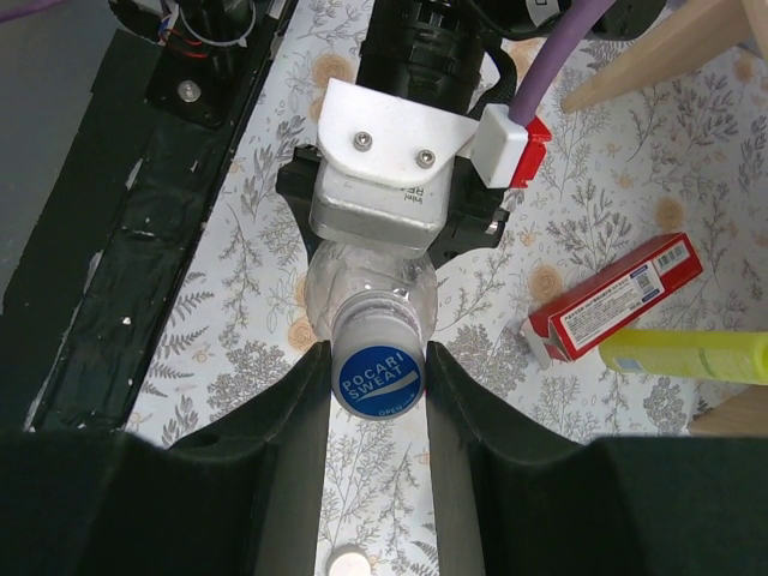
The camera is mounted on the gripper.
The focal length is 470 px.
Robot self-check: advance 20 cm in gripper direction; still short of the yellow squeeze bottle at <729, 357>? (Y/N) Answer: N.
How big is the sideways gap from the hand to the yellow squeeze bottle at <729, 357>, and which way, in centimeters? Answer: 26.7 cm to the right to line up with the yellow squeeze bottle at <729, 357>.
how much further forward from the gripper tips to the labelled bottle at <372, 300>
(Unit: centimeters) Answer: 1.7 cm ahead.
